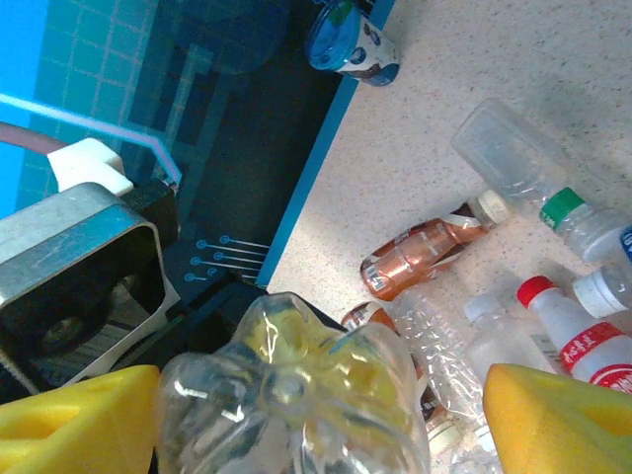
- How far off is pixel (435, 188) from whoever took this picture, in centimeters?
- I'd estimate 44.8 cm.
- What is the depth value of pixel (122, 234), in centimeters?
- Roughly 9.7 cm from the viewpoint.
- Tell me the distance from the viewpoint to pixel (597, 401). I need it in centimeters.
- About 7.1 cm from the camera.
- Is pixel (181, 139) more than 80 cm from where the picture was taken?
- No
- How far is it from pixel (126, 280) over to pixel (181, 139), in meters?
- It comes to 0.537 m.
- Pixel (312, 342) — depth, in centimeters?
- Around 9.7 cm.
